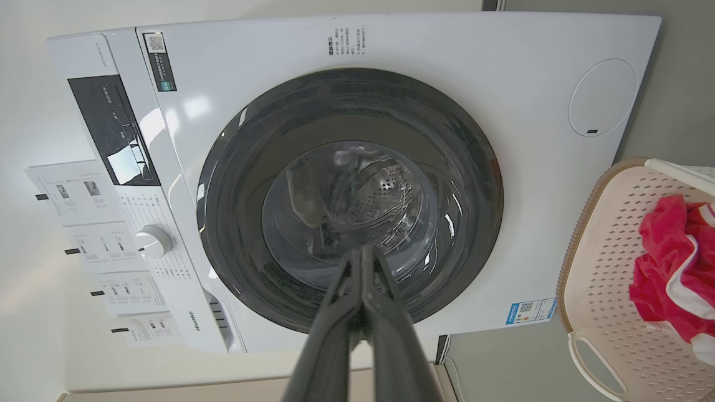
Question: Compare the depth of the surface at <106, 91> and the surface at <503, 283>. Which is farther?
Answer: The surface at <503, 283>

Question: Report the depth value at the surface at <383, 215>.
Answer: About 0.61 meters

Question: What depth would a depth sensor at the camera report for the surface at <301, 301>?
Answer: About 0.61 meters

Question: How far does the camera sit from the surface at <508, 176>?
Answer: About 0.55 meters

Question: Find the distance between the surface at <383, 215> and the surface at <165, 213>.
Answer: About 0.40 meters

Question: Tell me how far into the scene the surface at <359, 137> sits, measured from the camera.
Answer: About 0.49 meters

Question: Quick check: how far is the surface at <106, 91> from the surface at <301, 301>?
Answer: About 0.48 meters

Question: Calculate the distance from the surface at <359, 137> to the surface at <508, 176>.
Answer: About 0.28 meters

